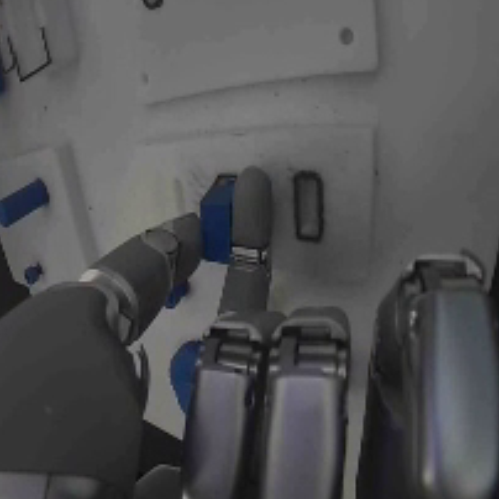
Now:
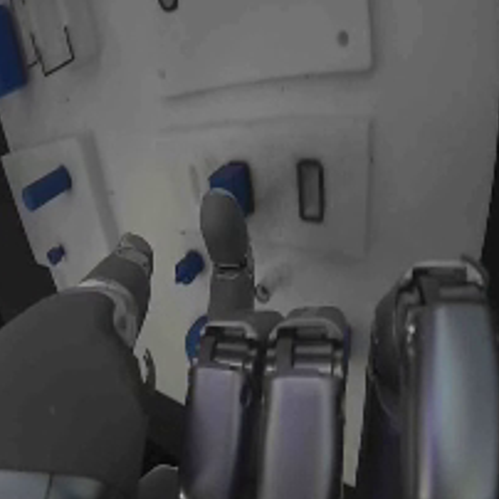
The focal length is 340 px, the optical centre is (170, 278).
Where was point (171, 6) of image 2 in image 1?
[155, 3]
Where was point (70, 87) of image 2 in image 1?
[48, 94]
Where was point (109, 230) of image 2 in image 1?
[88, 248]
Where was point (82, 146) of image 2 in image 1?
[60, 158]
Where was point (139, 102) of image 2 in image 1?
[120, 110]
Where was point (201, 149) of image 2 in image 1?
[187, 160]
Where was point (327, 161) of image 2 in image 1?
[326, 174]
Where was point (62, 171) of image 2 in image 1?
[39, 185]
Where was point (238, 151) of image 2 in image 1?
[227, 163]
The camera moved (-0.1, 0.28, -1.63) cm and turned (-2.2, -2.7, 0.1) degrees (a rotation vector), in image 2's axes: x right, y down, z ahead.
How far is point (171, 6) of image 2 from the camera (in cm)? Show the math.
Same point in image 1: (155, 3)
Lens distortion: too large to triangulate
Depth ≈ 14.4 cm
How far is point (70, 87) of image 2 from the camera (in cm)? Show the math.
Same point in image 1: (48, 94)
Lens distortion: too large to triangulate
Depth ≈ 22.9 cm
